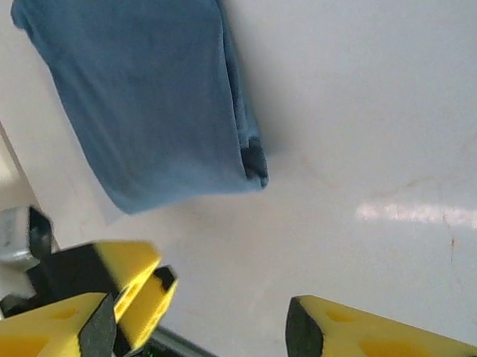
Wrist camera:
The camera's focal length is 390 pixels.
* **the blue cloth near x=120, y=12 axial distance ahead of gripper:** 22.2 centimetres
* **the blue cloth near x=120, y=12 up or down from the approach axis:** up
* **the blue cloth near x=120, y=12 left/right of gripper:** left
